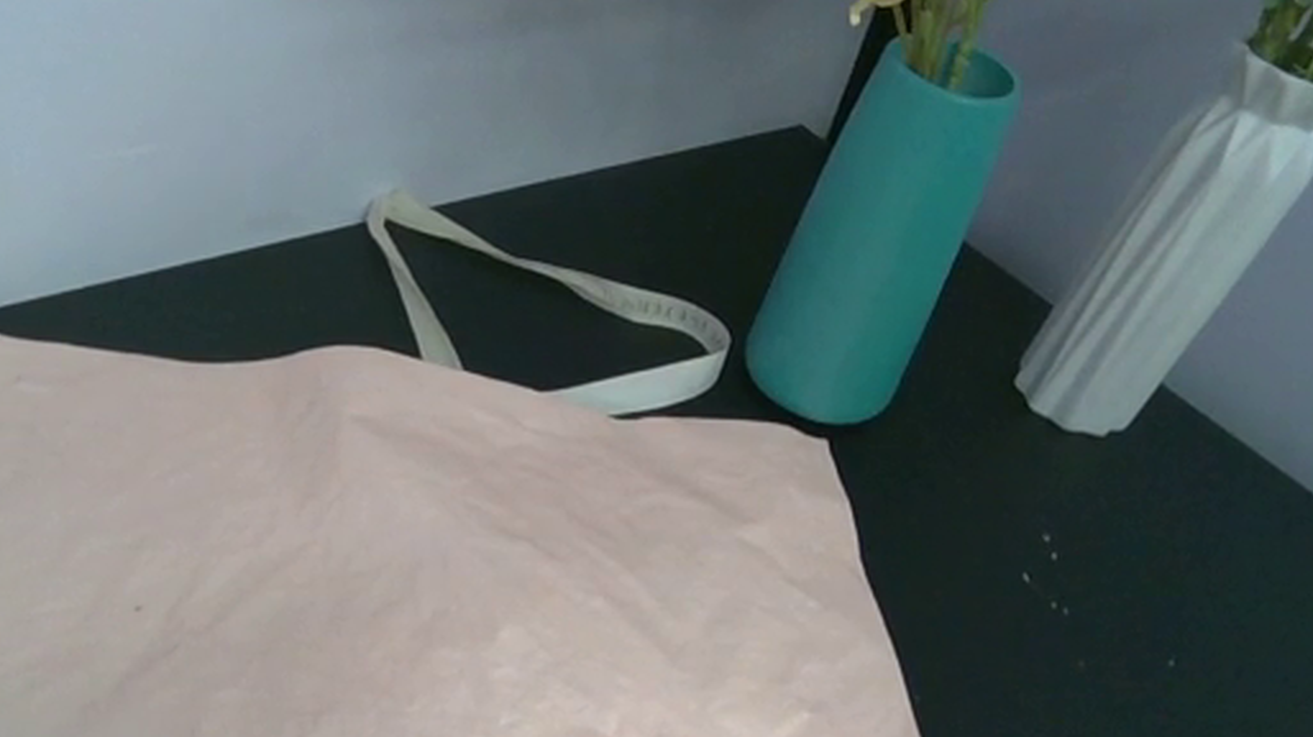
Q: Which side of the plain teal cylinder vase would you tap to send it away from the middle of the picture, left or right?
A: left
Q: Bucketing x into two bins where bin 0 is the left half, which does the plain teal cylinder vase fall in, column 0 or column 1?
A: column 1
